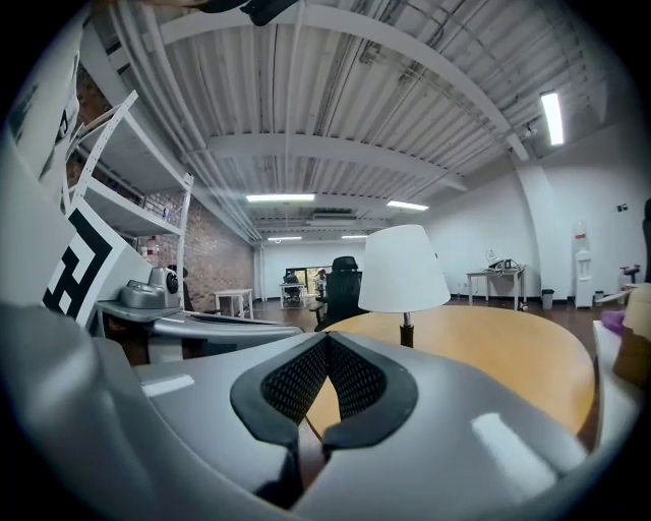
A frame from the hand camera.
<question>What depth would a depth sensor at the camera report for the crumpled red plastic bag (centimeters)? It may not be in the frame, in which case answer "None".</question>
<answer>None</answer>
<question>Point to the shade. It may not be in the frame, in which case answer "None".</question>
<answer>[403, 269]</answer>
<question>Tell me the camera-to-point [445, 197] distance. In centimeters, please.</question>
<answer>Approximately 342 cm</answer>
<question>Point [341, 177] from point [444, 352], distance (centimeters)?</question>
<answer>Approximately 339 cm</answer>
